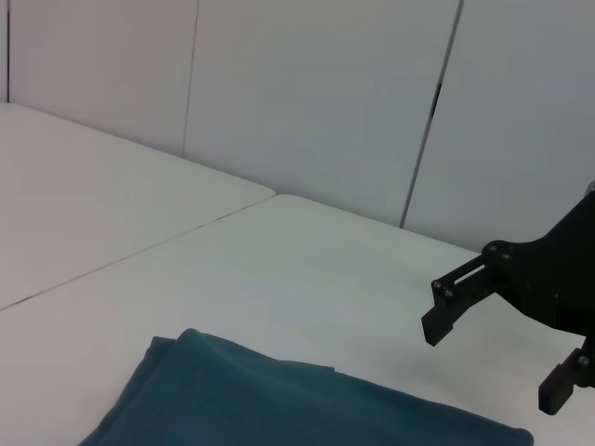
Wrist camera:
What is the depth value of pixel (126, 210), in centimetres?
~69 centimetres.
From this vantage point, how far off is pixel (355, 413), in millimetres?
~401 millimetres.
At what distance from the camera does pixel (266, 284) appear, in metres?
~0.57 metres.
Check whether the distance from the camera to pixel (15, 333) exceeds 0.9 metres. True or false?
False.
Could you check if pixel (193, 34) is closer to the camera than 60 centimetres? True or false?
False.
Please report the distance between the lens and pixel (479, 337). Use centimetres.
~55 centimetres.
